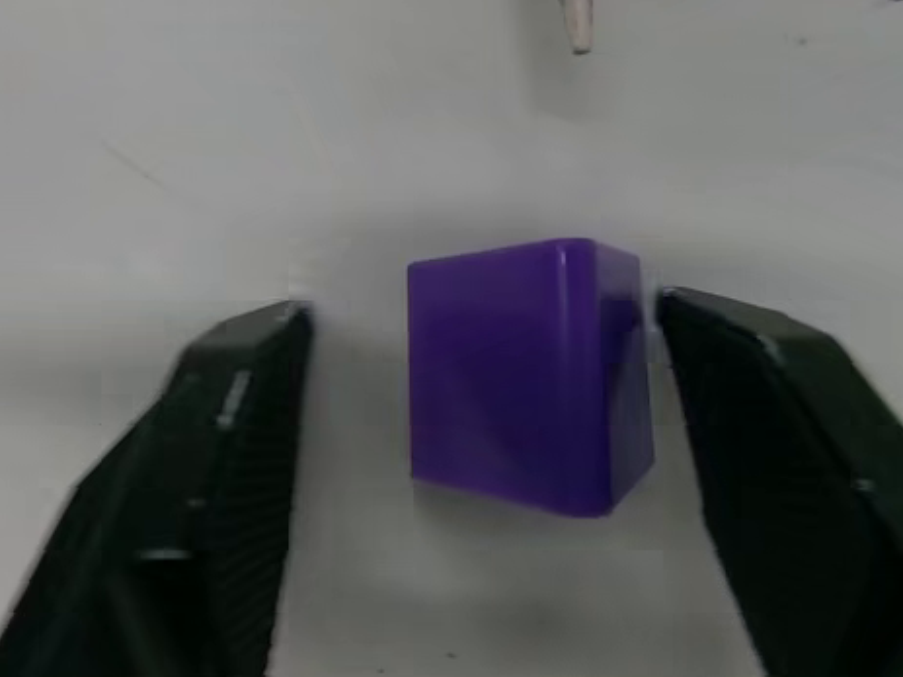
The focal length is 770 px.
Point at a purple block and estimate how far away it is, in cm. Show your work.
Location: (527, 365)
Edge pixels: (526, 244), (533, 503)
Size in the image = √((533 − 526)² + (503 − 244)²) = 259 px
Real size ≈ 2.9 cm
Distance from the camera = focal length × real size ÷ size in the image = 770 × 2.9 ÷ 259 = 8.6 cm
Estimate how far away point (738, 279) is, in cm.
10.4
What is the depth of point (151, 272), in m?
0.103
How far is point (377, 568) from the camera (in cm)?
9.8
